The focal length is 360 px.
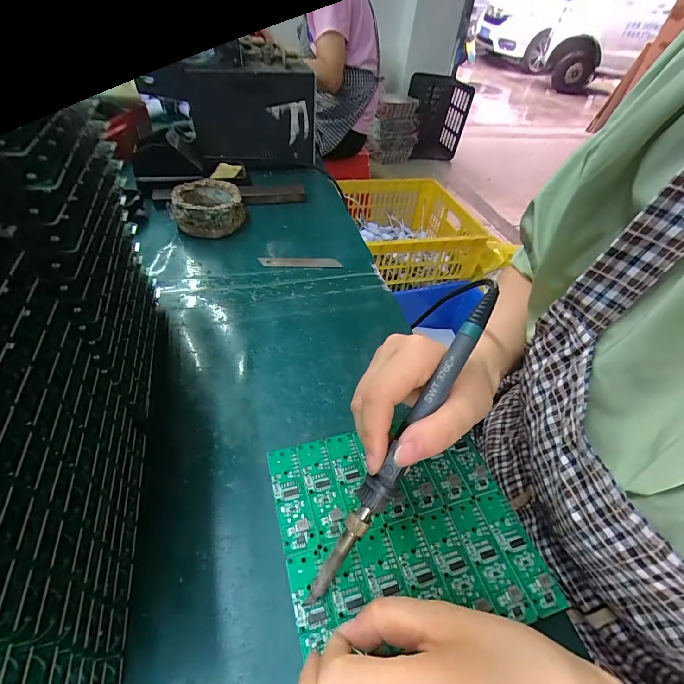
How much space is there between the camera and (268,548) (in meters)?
0.226

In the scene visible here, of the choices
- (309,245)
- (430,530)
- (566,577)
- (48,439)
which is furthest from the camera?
(309,245)

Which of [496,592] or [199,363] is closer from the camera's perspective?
[496,592]

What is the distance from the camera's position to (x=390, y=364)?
0.207m

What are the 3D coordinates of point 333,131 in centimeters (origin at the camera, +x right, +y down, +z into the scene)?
(-2.8, -73.8, 125.8)

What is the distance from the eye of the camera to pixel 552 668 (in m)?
0.146

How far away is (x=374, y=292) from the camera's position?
1.337 feet

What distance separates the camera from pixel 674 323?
0.168 metres

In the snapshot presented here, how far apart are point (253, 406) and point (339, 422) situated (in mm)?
72

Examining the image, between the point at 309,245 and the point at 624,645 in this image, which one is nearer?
the point at 624,645

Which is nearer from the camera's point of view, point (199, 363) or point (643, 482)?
point (643, 482)

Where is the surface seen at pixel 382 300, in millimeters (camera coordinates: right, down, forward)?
(46, -47, 402)

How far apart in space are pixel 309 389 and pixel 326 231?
0.262 m

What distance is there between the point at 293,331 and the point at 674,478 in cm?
28.6

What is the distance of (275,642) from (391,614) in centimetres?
7.6

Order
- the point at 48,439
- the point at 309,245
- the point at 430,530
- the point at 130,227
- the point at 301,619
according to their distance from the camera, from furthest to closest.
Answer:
the point at 309,245 > the point at 130,227 > the point at 430,530 > the point at 301,619 > the point at 48,439

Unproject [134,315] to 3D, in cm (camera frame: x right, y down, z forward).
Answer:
(-16.3, -2.1, 28.1)

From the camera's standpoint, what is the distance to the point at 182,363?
31.9 centimetres

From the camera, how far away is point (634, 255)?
185 mm

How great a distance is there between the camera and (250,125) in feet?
1.772

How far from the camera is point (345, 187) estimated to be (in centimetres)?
136.0

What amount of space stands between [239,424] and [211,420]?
2.3cm

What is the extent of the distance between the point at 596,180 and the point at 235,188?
390mm
